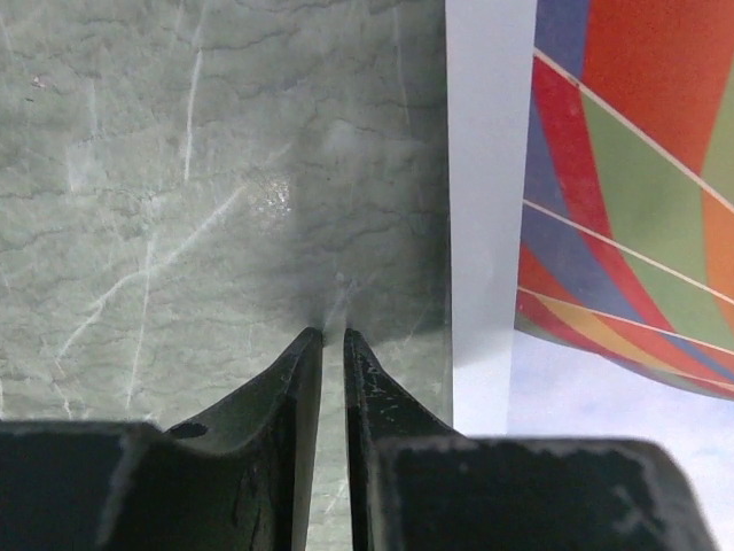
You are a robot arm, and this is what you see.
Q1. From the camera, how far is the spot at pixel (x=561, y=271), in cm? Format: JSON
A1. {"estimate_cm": 12.7}

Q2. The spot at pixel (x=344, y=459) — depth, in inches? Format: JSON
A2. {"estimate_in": 7.3}

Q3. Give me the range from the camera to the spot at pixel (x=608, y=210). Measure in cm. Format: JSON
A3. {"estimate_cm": 11.7}

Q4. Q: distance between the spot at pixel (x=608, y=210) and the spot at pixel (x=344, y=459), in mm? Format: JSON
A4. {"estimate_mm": 127}

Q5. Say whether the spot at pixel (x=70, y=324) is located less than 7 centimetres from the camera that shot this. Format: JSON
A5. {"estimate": false}

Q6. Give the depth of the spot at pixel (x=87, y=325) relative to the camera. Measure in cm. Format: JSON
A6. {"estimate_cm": 15.3}

